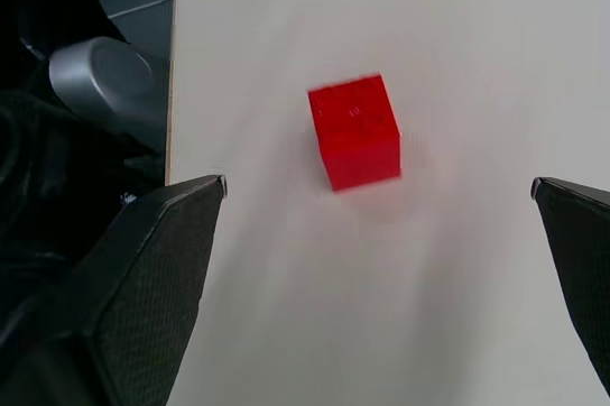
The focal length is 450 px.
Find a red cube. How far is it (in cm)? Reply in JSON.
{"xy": [354, 122], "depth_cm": 16.9}
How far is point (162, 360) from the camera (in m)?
0.067
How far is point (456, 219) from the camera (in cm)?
18.4
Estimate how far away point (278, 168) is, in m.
0.204
